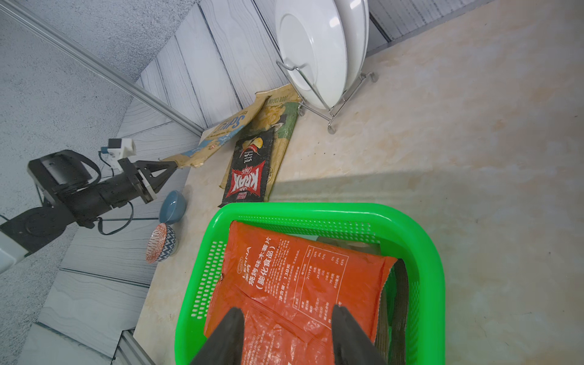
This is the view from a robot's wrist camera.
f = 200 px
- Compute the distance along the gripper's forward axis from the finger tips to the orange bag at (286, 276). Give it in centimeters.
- Moving straight along its axis, the tool tip reaches the level of the orange bag at (286, 276) after 12.8 centimeters.
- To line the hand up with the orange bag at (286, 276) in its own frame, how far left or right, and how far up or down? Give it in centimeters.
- To center the orange bag at (286, 276) on the tool axis, the gripper moves 0.3 centimeters left and 11.7 centimeters down.
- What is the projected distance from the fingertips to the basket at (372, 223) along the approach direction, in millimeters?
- The approach-axis offset between the TCP and the basket at (372, 223) is 124 millimeters.
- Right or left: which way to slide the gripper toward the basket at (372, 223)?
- To center on the basket at (372, 223), the arm must translate right.
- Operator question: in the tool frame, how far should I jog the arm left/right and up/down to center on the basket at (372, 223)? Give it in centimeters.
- In the end effector's frame, pointing the fingers straight at the basket at (372, 223) calls for a shift of 9.0 centimeters right and 3.9 centimeters down.
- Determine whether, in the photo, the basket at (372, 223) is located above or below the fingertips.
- The basket at (372, 223) appears above the fingertips in the photo.
